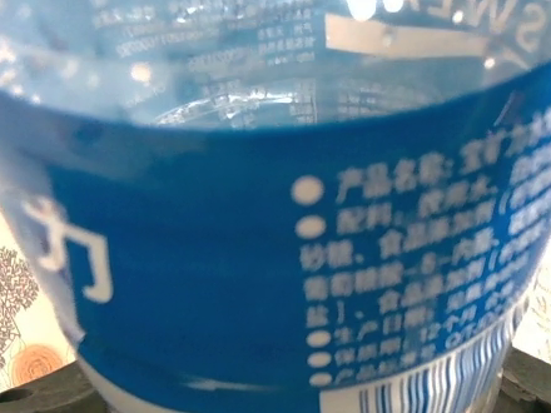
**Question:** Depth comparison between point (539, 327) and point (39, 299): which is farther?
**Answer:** point (39, 299)

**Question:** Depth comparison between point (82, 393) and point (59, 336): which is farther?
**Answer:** point (59, 336)

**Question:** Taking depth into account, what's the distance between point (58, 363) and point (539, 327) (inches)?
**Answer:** 12.3

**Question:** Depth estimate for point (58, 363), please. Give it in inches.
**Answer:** 13.1

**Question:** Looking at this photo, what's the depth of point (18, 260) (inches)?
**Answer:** 13.5

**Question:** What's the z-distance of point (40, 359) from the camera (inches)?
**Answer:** 13.2

